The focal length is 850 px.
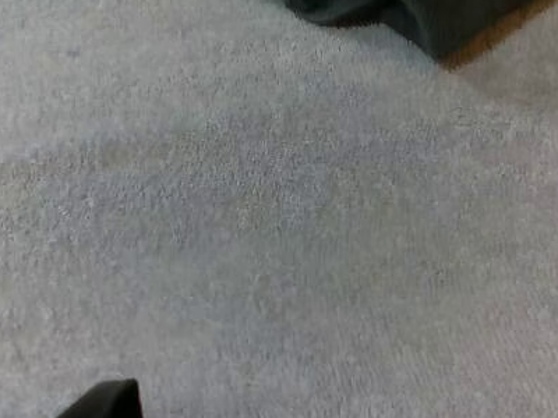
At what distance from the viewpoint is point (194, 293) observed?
342mm

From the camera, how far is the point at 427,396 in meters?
0.293

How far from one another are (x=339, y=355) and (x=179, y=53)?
20.2 centimetres

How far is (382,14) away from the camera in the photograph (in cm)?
41.9

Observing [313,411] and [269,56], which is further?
[269,56]

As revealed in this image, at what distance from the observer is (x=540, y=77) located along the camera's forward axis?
37.9 cm

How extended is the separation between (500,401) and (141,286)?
15.0cm

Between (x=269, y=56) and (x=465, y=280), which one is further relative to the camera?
(x=269, y=56)

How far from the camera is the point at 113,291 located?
350 millimetres

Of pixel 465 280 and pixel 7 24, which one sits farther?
pixel 7 24

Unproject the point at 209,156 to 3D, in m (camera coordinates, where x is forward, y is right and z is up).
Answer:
(0.390, -0.031, 0.024)

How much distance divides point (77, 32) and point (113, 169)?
0.112 m

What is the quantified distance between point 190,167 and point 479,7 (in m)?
0.150

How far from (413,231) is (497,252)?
0.113ft

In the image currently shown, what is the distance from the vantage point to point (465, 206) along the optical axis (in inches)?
13.48

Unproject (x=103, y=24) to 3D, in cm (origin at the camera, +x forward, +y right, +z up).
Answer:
(47.2, -9.5, 10.0)

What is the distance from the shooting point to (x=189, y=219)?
0.368 m

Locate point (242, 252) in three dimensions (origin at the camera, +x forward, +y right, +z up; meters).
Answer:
(0.350, -0.015, -0.018)

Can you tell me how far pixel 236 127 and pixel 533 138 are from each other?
134mm

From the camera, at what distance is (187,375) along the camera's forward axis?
0.318 meters

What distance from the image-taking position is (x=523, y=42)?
15.57 inches
